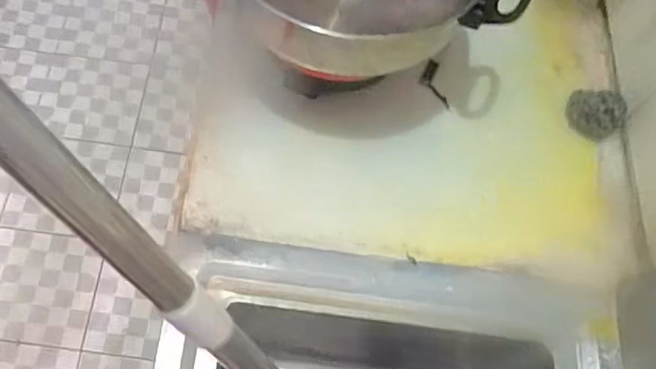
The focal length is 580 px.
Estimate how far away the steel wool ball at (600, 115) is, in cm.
81.8
